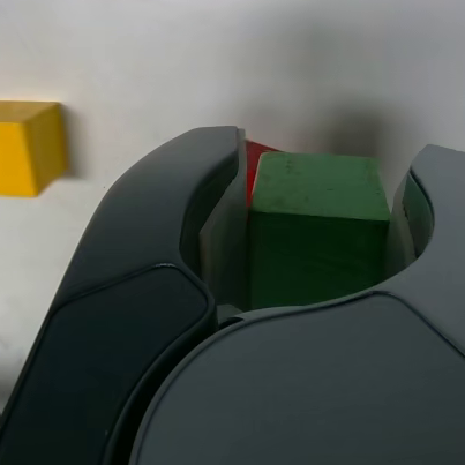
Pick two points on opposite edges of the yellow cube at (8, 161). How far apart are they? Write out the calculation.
Real span ≈ 5.4 cm
Endpoints: (8, 100), (8, 196)
Span in the image = 196 − 100 = 96 px
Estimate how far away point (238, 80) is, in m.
0.238
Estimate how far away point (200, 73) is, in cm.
23.9
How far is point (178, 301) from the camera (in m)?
0.071
